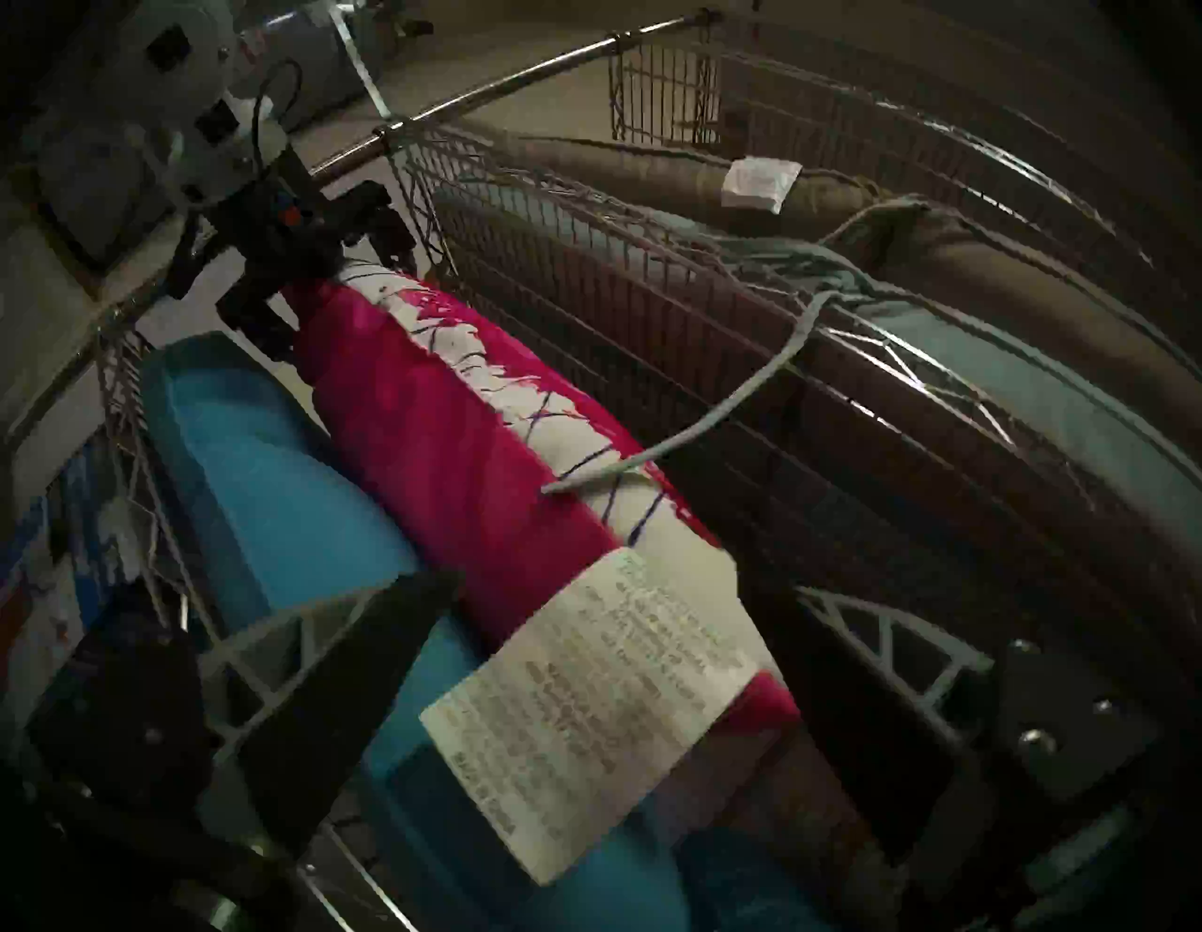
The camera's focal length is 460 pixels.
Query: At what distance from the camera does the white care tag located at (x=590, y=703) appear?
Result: 138 mm
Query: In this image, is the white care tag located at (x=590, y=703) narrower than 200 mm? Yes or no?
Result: yes
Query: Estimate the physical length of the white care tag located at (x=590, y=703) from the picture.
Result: 92 mm
